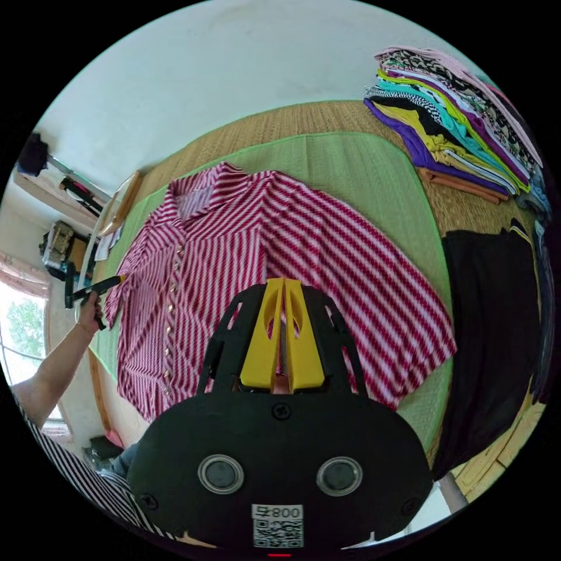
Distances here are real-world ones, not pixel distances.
the point at (388, 347) / the point at (264, 165) distance: 18.0 in
the point at (281, 248) / the point at (156, 371) distance: 16.3 in
the point at (411, 357) / the point at (141, 263) distance: 27.5 in
